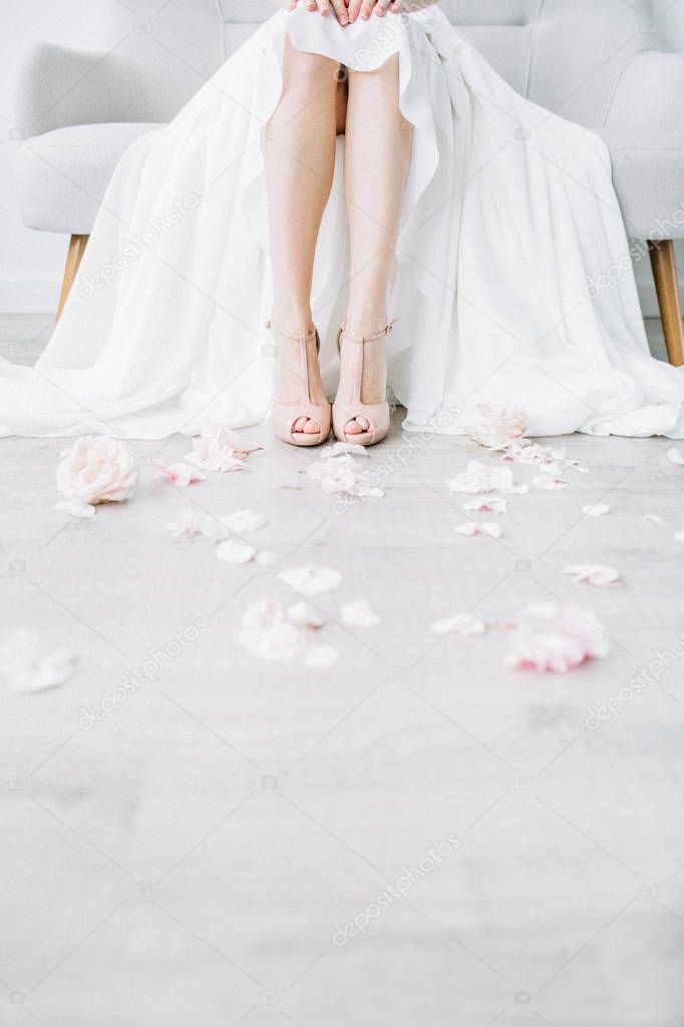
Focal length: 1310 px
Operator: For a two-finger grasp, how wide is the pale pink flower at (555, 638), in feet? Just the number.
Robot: 0.3
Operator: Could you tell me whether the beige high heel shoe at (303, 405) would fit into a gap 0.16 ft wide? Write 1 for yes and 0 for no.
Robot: 0
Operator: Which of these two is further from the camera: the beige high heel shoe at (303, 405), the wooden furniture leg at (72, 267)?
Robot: wooden furniture leg
